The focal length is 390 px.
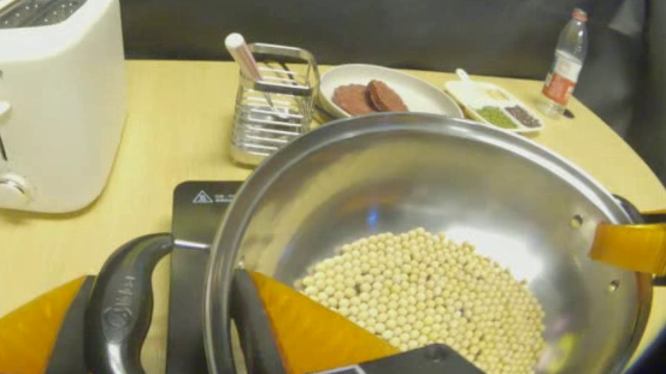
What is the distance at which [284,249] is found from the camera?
0.216 metres

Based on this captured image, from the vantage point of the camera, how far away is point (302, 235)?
0.227 meters

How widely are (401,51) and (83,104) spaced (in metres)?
0.608

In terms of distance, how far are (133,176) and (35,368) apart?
32.4 cm

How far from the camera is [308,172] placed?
215mm

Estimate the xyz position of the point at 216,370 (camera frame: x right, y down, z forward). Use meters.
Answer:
(-0.027, 0.065, 0.103)

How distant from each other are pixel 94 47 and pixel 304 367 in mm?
289

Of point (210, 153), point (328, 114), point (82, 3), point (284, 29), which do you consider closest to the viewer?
point (82, 3)

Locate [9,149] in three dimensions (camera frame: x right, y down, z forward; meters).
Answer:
(-0.237, -0.023, 0.210)

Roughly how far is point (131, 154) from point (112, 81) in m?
0.098

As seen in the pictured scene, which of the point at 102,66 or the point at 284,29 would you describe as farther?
the point at 284,29

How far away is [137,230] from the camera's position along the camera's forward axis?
0.997 ft

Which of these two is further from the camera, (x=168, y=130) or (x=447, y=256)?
(x=168, y=130)

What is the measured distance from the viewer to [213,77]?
544 millimetres

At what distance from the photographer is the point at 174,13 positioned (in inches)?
19.71

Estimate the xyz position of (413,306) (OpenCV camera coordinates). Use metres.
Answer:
(0.058, 0.084, 0.231)

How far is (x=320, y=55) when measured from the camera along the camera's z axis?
2.141 feet

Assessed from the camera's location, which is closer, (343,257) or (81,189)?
(343,257)

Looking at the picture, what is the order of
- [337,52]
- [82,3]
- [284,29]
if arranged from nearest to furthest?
[82,3]
[284,29]
[337,52]

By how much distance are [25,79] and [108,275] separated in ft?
0.593

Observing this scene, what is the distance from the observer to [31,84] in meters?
0.186

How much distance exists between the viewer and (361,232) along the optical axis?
26.3 cm

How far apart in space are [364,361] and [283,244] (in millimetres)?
127
